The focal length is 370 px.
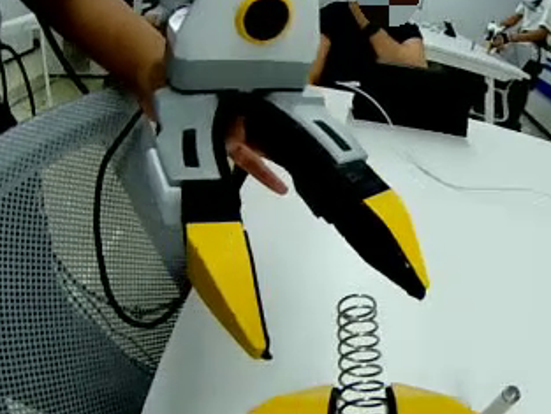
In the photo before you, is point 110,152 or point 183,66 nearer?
point 183,66

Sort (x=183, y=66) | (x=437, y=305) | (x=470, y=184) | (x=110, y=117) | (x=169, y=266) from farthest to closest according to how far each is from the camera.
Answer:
(x=470, y=184), (x=169, y=266), (x=437, y=305), (x=110, y=117), (x=183, y=66)

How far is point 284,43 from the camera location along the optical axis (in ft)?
0.561

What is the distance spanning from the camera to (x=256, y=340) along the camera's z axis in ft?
0.371

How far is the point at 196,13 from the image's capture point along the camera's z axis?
0.492 ft

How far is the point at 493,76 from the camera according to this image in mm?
1780

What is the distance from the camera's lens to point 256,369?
0.240m

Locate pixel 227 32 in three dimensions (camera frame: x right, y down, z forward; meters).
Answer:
(-0.025, -0.079, 0.158)

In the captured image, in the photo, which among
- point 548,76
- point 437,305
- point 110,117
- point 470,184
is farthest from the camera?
point 548,76

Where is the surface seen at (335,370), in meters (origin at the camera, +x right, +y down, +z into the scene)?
(0.038, 0.116, 0.241)

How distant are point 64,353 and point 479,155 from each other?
2.137 feet

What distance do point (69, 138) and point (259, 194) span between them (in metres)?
0.231

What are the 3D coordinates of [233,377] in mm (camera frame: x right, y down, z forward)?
(-34, 114, 234)

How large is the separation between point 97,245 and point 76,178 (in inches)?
2.05

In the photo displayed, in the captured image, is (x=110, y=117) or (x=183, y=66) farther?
(x=110, y=117)

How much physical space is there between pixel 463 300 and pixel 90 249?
0.317 m

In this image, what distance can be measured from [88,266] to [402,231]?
223 millimetres

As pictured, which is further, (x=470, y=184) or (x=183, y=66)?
(x=470, y=184)

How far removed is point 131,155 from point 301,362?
20.2 cm

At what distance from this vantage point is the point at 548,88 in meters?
3.164

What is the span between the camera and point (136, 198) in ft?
0.957

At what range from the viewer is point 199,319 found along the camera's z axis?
0.273m

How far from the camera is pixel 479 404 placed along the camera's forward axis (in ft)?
0.691
